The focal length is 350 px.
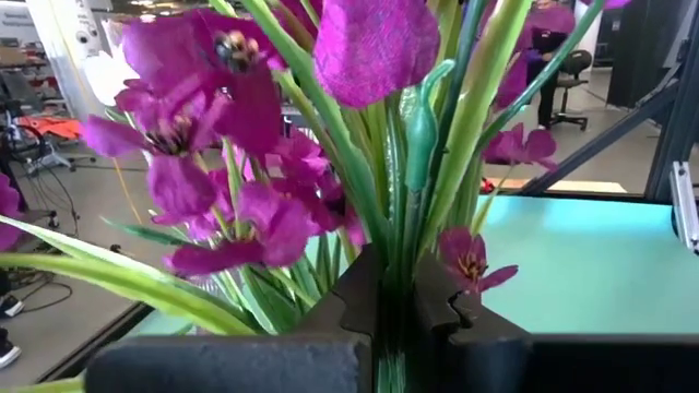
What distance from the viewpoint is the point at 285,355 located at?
0.034m

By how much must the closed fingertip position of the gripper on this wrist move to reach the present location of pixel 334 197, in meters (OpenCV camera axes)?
(-0.016, -0.020, 0.003)

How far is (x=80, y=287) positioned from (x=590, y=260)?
247.3cm

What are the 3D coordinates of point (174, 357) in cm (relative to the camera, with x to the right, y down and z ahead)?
(-1.8, 1.6, 3.5)

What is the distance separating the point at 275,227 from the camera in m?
0.102

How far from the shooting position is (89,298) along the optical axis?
1.930m

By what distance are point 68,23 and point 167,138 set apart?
5984 millimetres

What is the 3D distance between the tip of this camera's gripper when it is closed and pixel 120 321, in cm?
47.7

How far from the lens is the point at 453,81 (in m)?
0.084

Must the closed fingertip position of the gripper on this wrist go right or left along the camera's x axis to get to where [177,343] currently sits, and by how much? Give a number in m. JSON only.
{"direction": "left", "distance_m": 0.027}

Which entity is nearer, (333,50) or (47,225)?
(333,50)

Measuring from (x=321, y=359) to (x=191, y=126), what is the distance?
3.25 inches

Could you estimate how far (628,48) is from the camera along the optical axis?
4.453 meters

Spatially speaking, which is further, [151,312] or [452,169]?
[151,312]

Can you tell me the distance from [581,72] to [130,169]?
5.712 meters

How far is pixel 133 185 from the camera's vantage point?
11.544 feet

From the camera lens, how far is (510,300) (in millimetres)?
453

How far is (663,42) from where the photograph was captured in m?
3.893

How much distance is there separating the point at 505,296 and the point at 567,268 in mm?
120

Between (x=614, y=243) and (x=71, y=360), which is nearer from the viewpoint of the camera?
(x=71, y=360)

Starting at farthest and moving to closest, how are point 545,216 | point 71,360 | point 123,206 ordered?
point 123,206 > point 545,216 > point 71,360

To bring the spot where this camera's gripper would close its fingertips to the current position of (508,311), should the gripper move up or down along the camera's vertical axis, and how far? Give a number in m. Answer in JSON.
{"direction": "down", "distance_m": 0.119}

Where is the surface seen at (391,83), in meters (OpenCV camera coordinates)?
(0.008, -0.025, 0.075)

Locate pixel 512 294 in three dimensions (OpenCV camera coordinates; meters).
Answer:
(0.211, 0.124, 0.464)

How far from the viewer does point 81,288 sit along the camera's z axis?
2018 millimetres

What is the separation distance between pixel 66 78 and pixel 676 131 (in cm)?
593.6

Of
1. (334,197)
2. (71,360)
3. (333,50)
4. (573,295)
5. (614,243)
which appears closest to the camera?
(333,50)
